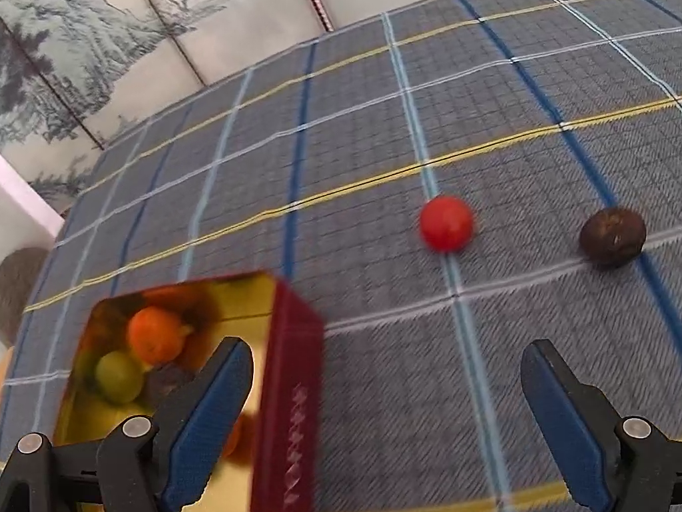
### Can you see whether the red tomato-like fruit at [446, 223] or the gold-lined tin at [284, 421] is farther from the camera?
the red tomato-like fruit

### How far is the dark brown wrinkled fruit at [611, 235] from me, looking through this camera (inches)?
7.1 in

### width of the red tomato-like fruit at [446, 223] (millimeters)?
32 mm

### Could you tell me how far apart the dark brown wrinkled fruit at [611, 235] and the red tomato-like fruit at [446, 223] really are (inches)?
3.4 in

